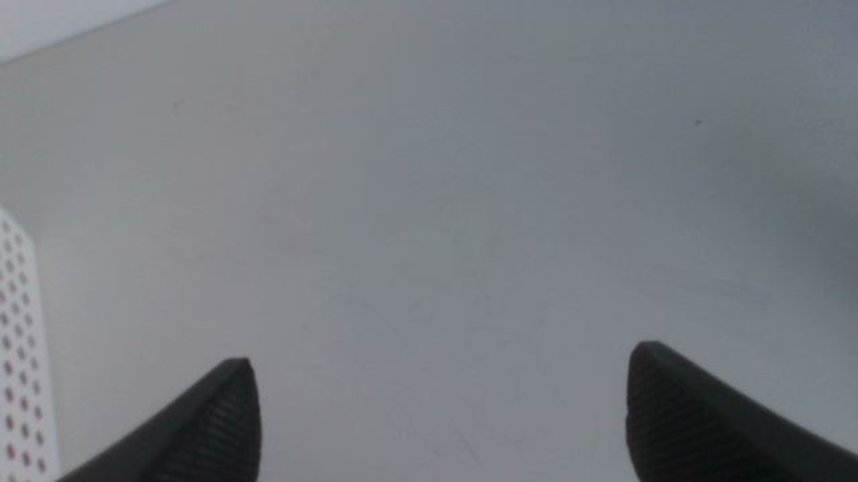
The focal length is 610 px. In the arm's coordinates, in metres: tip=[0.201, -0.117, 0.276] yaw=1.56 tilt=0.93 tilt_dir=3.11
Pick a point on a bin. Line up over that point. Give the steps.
Bin: at (16, 362)
Where the gripper would land: below the image
Error right in the image: about -0.229 m
Error up in the image: about 0.090 m
Image right, in the arm's axes = (cos(yaw), sin(yaw)) = (cos(1.56), sin(1.56)) = (0.011, 1.000)
Image up, in the arm's axes = (-sin(yaw), cos(yaw)) = (-1.000, 0.011)
Move = error right * image right + error up * image up = -0.229 * (0.011, 1.000) + 0.090 * (-1.000, 0.011) = (-0.093, -0.228) m
Goal = tip + move = (0.201, -0.117) + (-0.093, -0.228) = (0.108, -0.345) m
Length of the move = sqrt((-0.093)^2 + (-0.228)^2) = 0.246 m
Lined up to begin with (within 0.02 m)? 0.246 >= 0.02, so no
